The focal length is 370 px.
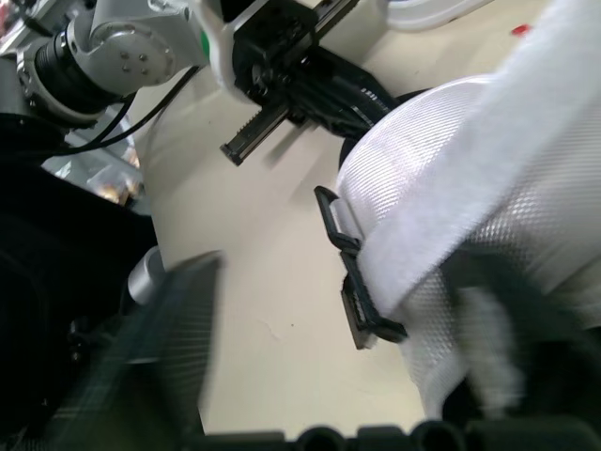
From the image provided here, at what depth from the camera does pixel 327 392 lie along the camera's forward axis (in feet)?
0.52

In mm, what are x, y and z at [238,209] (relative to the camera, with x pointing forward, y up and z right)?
(234, 11, -41)

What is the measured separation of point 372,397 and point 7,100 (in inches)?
12.21

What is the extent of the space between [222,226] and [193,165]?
70 mm

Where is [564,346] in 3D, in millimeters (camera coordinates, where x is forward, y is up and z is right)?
(63, -20, 45)

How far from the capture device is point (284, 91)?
19.2 cm

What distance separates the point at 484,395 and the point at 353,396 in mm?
80

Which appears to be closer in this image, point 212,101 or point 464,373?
point 464,373

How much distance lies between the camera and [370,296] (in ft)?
0.34

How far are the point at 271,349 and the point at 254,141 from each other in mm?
110

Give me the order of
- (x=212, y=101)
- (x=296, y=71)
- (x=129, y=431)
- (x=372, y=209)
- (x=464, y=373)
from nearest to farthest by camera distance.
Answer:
(x=129, y=431) → (x=464, y=373) → (x=372, y=209) → (x=296, y=71) → (x=212, y=101)

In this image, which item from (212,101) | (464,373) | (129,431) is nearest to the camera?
(129,431)

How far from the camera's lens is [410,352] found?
4.15 inches

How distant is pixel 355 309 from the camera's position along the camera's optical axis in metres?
0.11

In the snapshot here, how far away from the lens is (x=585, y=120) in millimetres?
94

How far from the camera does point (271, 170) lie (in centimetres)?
23.4

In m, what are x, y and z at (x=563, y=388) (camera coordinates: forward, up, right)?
(0.064, -0.028, 0.045)

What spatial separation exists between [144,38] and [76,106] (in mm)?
82

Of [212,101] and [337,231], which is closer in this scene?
[337,231]

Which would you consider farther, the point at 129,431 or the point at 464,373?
the point at 464,373

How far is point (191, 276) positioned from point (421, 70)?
0.17m

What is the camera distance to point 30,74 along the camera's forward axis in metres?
0.25

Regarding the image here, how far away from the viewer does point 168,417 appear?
68 millimetres
